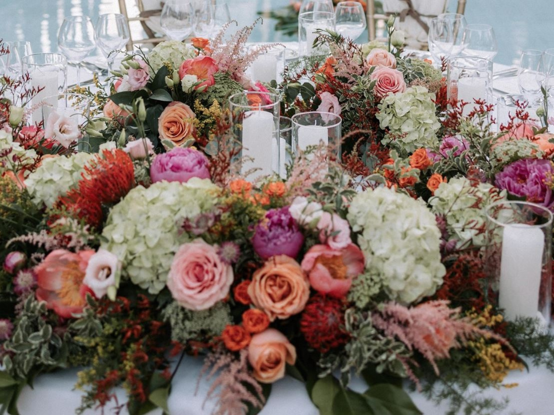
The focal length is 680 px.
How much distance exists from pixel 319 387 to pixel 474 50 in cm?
171

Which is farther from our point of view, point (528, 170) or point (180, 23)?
point (180, 23)

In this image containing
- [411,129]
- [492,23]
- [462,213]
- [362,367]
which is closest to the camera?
[362,367]

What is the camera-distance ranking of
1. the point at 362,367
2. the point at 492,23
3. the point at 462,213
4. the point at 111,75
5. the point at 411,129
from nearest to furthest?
the point at 362,367 < the point at 462,213 < the point at 411,129 < the point at 111,75 < the point at 492,23

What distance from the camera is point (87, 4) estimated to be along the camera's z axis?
6.34 metres

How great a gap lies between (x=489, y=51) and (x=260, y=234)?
1628 millimetres

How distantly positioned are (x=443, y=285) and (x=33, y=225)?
0.74 meters

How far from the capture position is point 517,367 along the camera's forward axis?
1.06 meters

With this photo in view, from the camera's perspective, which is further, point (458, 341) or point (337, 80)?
point (337, 80)

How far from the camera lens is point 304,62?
216 centimetres

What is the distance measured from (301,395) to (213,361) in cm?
15

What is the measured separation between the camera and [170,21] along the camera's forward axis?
8.05 feet

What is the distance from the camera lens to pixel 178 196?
1.10m

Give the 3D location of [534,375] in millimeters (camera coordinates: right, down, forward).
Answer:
(410, 267, 1072)

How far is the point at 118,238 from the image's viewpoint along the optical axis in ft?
3.49

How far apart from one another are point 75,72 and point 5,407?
1.73 metres

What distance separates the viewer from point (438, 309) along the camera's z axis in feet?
3.38

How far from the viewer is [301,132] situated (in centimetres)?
157

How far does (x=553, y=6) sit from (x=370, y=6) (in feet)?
12.7

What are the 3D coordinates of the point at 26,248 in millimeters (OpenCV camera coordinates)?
(-441, 72, 1188)

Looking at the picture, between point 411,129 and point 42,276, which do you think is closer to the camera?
point 42,276

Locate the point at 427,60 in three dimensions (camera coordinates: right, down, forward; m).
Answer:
(0.46, -0.45, 2.07)

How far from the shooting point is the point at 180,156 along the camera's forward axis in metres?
1.21
